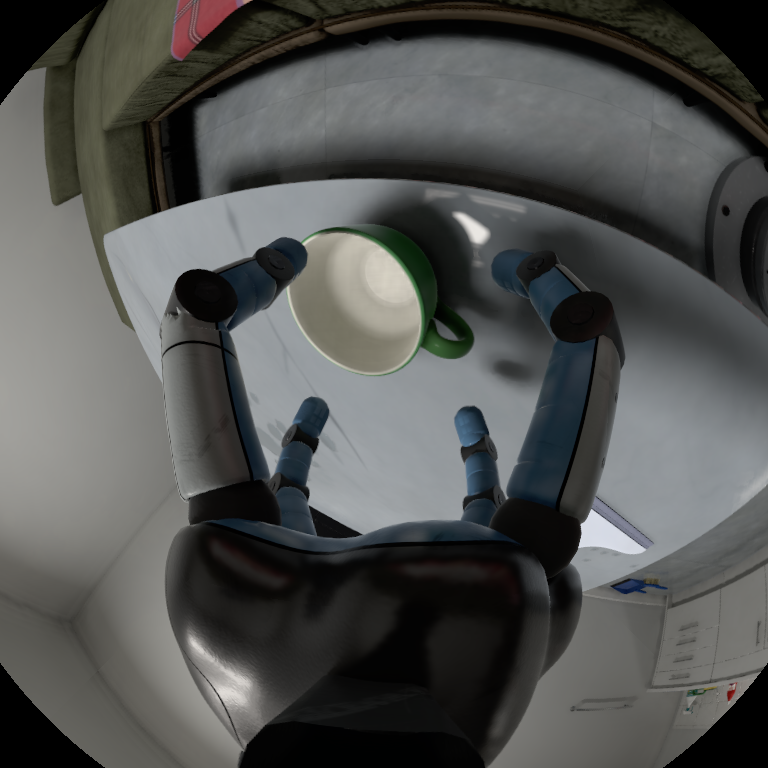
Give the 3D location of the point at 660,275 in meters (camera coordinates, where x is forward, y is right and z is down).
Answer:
(0.100, 0.158, -0.062)

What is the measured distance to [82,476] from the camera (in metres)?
1.118

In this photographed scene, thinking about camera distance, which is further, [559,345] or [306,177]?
[306,177]

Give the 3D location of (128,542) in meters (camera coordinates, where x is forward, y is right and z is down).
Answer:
(1.505, -2.234, 1.386)

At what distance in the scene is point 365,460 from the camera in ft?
1.228

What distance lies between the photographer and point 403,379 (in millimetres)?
249

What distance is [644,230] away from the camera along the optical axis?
378 mm

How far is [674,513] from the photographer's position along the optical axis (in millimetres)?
175

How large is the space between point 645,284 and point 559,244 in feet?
0.194

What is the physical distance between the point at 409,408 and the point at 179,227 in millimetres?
360

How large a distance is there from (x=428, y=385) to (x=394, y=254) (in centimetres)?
14.1

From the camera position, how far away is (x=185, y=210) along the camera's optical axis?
23.6 centimetres

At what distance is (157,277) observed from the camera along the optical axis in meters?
0.363

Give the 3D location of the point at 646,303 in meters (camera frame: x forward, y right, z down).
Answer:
(0.114, 0.156, -0.048)

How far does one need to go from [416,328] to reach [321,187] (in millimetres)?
124

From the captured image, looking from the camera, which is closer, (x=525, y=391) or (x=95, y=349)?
(x=525, y=391)

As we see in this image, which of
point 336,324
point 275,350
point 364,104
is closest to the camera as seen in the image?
point 336,324

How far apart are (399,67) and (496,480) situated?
2.735 feet

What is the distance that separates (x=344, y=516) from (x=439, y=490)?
35.0 cm

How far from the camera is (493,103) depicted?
1.214 feet

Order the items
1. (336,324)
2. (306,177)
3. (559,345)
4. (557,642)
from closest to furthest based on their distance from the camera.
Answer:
(557,642), (559,345), (336,324), (306,177)

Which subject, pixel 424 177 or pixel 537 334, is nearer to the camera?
pixel 537 334

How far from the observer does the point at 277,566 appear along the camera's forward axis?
33 millimetres
